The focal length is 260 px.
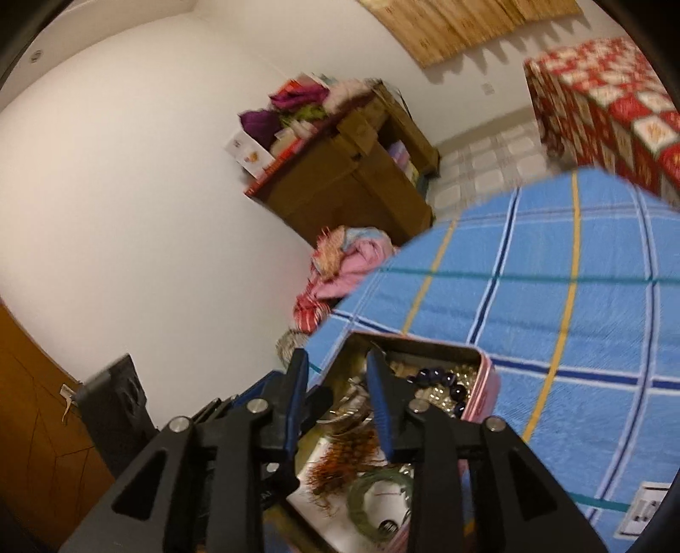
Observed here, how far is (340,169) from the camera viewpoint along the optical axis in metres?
1.00

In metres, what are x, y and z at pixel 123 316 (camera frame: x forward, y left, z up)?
(0.794, 0.840, -0.105)

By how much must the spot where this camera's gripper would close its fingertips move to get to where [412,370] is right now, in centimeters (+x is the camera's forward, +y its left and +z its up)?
(9.3, -7.2, -3.6)

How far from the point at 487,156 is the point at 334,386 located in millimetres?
1800

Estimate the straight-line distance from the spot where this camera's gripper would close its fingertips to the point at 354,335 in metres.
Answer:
0.13

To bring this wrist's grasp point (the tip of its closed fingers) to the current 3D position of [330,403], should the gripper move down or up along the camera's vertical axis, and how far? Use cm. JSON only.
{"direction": "down", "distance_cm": 3.6}

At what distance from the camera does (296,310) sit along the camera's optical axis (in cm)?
130.6

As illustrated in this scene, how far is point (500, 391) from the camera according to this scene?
0.15 metres

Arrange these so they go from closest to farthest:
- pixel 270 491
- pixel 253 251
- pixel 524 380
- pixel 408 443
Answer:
pixel 408 443
pixel 270 491
pixel 524 380
pixel 253 251

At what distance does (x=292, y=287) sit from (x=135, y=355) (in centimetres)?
85.3

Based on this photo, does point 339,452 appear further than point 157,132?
No

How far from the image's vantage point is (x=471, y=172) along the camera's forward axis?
137.8cm

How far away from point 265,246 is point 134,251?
26.01 inches

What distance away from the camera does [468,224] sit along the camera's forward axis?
0.27 meters

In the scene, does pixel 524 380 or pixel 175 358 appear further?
pixel 175 358

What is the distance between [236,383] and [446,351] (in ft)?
3.61

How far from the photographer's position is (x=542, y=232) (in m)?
0.18

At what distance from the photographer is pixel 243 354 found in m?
1.12

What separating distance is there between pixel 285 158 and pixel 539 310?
1.10 metres

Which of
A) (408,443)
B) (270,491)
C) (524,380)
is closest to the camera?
(408,443)

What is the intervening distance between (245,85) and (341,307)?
186.7 centimetres

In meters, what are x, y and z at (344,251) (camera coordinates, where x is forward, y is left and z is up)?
(1.176, -0.054, 0.178)

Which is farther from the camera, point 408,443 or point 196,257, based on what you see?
point 196,257

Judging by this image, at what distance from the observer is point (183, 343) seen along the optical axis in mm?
952

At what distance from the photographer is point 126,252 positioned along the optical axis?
83.3 cm

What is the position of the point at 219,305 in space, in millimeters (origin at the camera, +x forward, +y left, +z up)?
(1091, 506, -68)

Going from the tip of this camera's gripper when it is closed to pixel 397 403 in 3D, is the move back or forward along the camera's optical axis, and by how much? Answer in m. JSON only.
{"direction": "back", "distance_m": 0.051}
